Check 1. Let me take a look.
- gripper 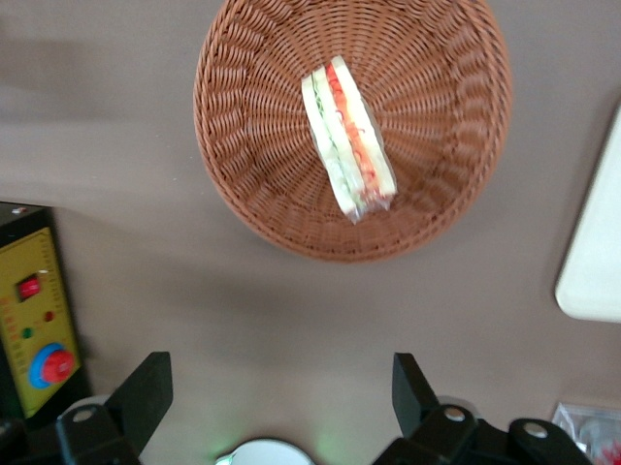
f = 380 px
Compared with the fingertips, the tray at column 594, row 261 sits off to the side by 33.5 cm to the right.
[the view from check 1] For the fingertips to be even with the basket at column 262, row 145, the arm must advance 27.0 cm.
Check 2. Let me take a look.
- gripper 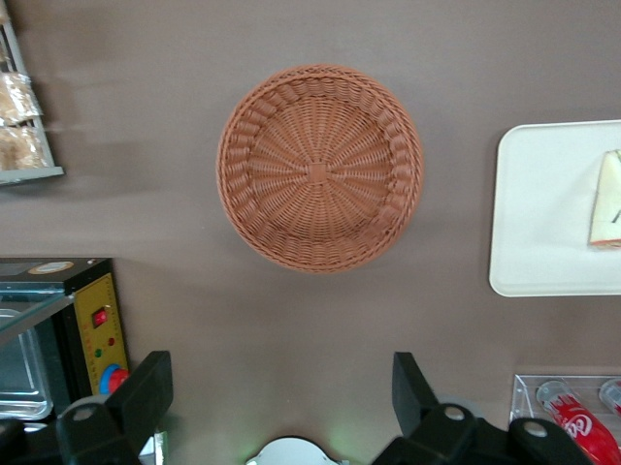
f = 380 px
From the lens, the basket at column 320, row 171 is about 57.3 cm away.
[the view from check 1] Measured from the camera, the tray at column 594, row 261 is 42.7 cm away.
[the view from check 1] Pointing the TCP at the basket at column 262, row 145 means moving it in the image up.
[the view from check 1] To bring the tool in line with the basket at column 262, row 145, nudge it left.
